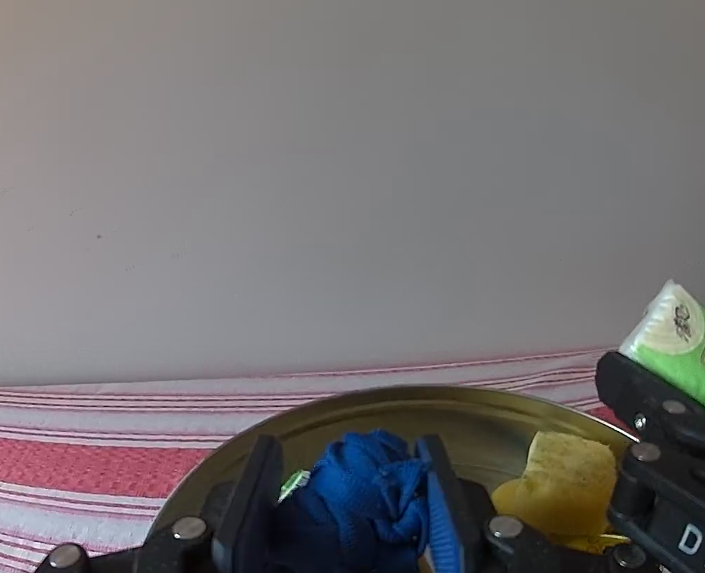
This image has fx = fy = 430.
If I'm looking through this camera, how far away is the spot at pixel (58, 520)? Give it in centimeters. Maybe 18.7 centimeters.
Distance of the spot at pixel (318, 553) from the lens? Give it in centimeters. 8.9 centimeters or so.
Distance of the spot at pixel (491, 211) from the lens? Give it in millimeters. It's 387 millimeters away.
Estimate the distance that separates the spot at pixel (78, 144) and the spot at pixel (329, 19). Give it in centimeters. About 23.0 centimeters.
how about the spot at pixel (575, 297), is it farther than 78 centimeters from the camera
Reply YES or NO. NO.
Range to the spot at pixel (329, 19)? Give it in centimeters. Estimated at 29.9 centimeters.
